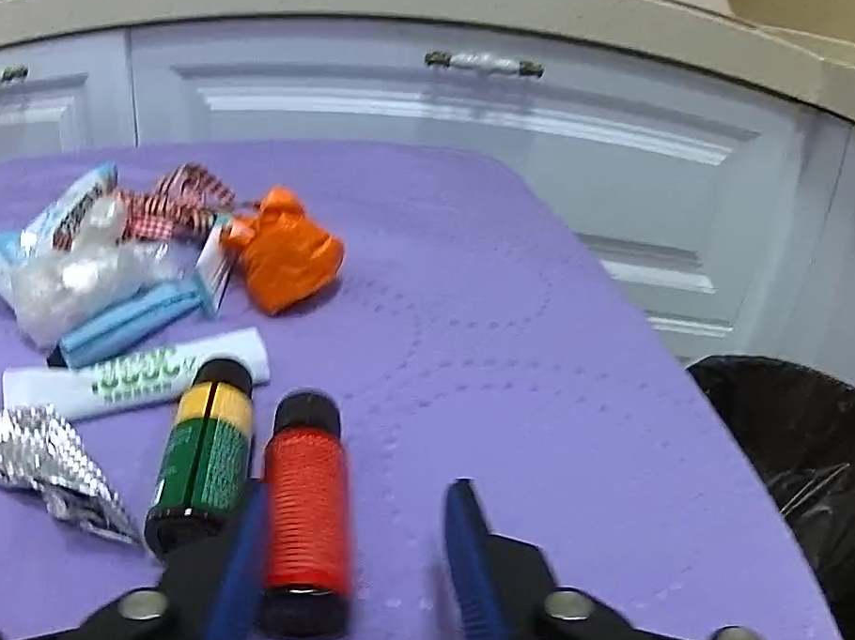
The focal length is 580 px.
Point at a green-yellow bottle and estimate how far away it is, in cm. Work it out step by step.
Position in the image: (203, 461)
Edges: (165, 450), (250, 473)
Apparent span = √((250 − 165)² + (473 − 450)²) = 88 px
True span ≈ 2.3 cm
Depth = focal length × true span / apparent span = 580 × 2.3 / 88 = 15.2 cm
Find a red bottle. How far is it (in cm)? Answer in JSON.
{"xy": [306, 508], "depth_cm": 13.1}
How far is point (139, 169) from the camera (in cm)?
41.3
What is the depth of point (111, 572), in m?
0.132
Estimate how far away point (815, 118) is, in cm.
48.8
